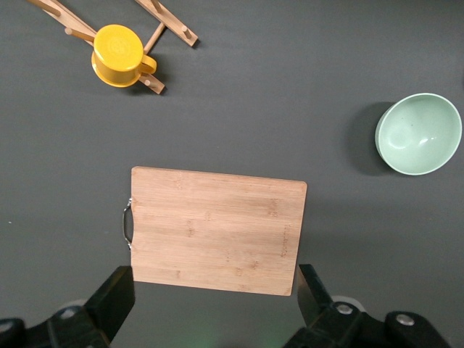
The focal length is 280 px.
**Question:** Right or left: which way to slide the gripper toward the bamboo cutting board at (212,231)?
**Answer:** From what I can see, left.

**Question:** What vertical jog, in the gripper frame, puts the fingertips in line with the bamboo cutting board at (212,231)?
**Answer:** Move the gripper 7.7 centimeters down.

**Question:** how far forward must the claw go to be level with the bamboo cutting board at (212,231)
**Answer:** Something like 37.8 centimeters.

